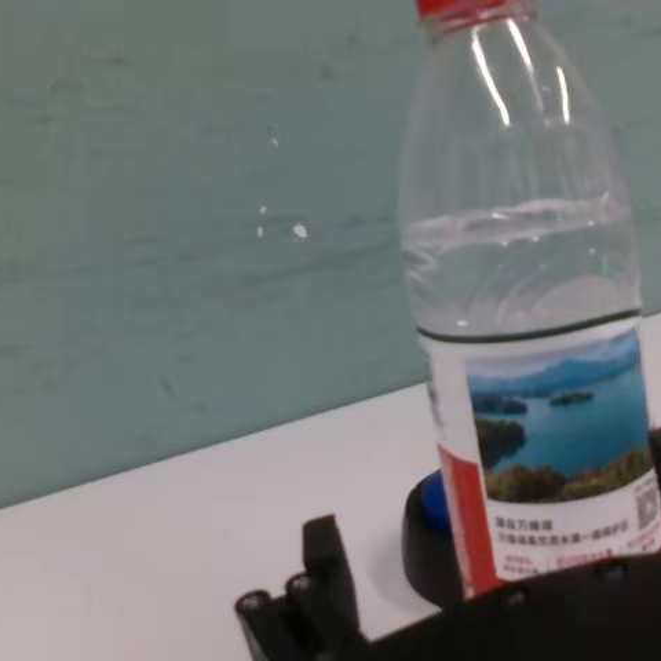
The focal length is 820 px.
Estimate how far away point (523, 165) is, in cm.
21.0
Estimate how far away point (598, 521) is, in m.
0.219
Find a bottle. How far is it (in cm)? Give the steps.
Location: (529, 317)
Endpoints: (411, 302), (639, 283)
Apparent size = √((639 − 411)² + (302 − 283)²) = 229 px
Actual size ≈ 5.9 cm
Depth = focal length × actual size / apparent size = 820 × 5.9 / 229 = 21.1 cm
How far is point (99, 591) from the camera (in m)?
0.382
